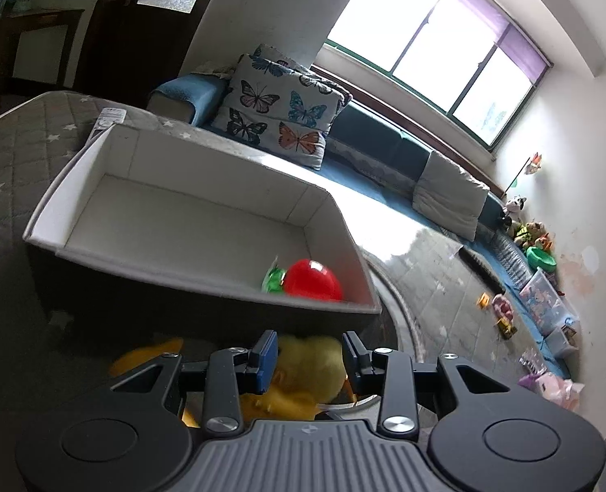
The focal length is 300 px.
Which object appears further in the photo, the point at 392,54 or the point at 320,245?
the point at 392,54

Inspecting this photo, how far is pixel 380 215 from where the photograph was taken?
58.8 cm

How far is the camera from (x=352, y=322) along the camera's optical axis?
0.789 feet

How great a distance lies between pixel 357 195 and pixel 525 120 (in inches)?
114.33

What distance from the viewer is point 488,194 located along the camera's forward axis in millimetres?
1942

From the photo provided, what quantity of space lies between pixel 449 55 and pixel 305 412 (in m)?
3.005

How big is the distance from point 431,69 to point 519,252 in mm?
1750

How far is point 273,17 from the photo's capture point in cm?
144.6

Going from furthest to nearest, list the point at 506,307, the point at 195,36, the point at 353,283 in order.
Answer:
the point at 195,36 → the point at 506,307 → the point at 353,283

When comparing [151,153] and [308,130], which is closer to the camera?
[151,153]

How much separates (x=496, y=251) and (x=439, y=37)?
1.945m

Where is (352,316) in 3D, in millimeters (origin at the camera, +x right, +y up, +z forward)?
(39, -56, 235)

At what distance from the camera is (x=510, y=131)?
241.3 cm

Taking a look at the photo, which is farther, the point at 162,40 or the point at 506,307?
the point at 162,40

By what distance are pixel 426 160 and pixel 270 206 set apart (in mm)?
1827

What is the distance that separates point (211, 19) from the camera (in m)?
1.416

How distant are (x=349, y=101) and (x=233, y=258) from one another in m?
1.571

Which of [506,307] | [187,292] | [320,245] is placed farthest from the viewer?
[506,307]

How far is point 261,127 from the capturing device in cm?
142.9

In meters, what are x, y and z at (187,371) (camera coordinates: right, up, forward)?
(-0.038, -0.040, 0.088)

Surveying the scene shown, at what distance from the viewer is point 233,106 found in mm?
1395

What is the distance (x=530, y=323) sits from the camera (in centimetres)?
143.5

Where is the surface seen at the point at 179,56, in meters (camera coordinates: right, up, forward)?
(-0.831, 1.286, 1.628)
